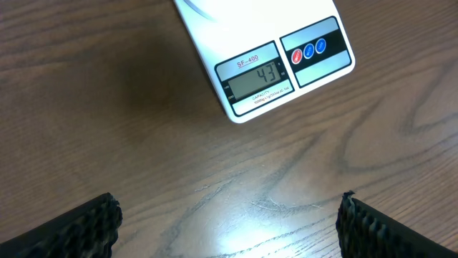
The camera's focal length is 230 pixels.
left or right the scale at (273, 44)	Right
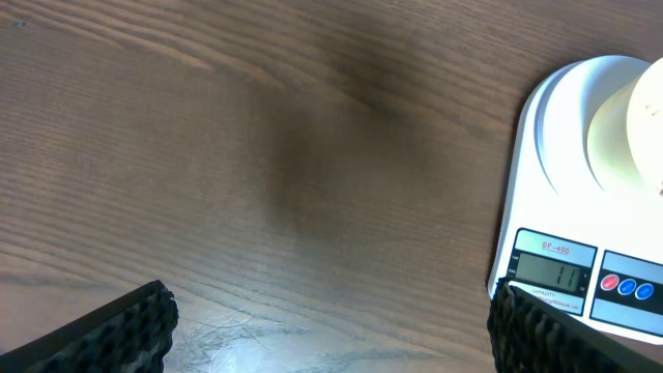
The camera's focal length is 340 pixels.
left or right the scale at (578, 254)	Right
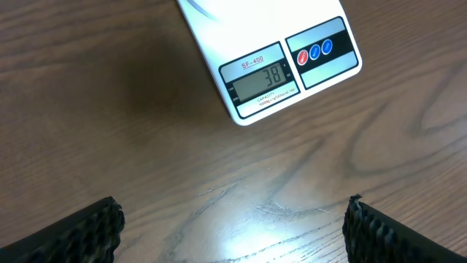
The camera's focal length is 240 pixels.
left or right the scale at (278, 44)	Right
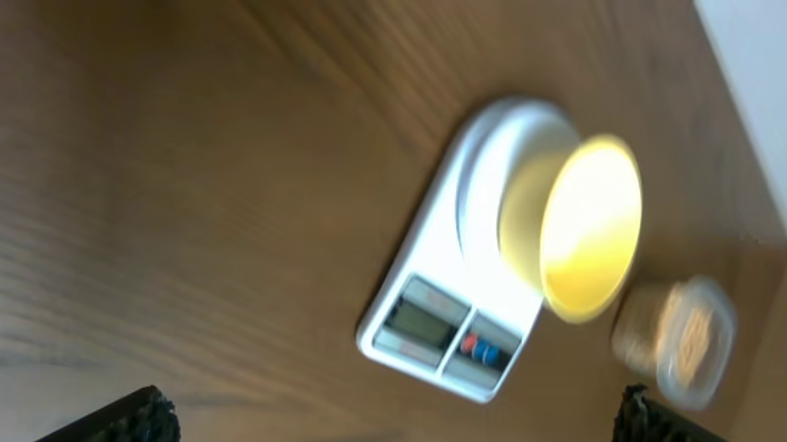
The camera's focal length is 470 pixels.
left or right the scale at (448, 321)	Right
